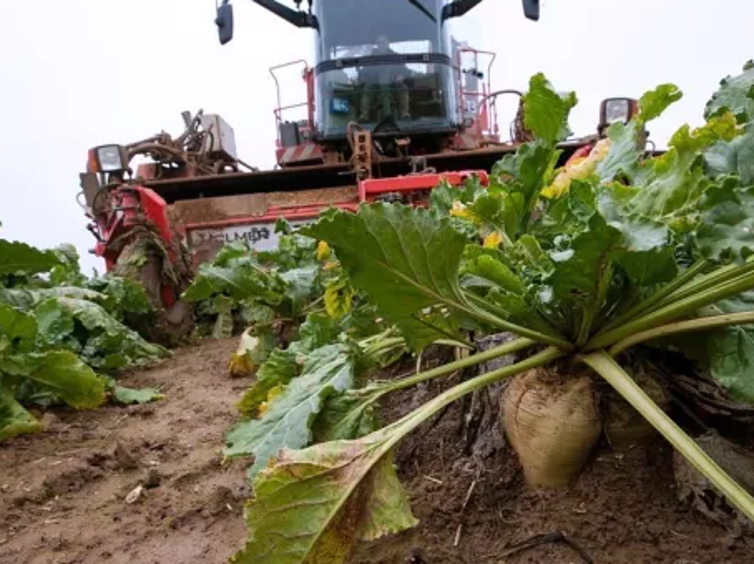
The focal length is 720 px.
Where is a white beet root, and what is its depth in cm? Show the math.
Location: (550, 425)
Edge pixels: (545, 370), (557, 486)
Size in the image = √((557 - 545)² + (486 - 370)²) = 117 px
Actual size ≈ 12.3 cm
Distance from the camera = focal length · actual size / size in the image = 720 · 12.3 / 117 = 75.7 cm
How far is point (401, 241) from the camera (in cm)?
70.5
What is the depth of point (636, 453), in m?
0.766
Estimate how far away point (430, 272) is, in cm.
73.5
